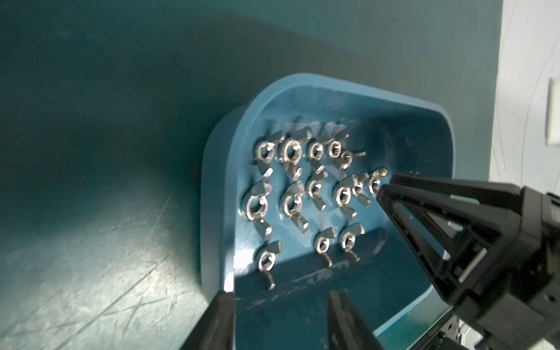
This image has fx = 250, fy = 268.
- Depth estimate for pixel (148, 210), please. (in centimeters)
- ~14.7 centimeters
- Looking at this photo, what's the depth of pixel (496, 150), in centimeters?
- ~56.0 centimeters
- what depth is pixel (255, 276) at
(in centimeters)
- ~19.3 centimeters
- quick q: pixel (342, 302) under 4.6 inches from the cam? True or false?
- true
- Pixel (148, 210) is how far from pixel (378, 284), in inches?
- ~8.1 inches
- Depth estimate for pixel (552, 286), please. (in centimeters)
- ~12.6 centimeters
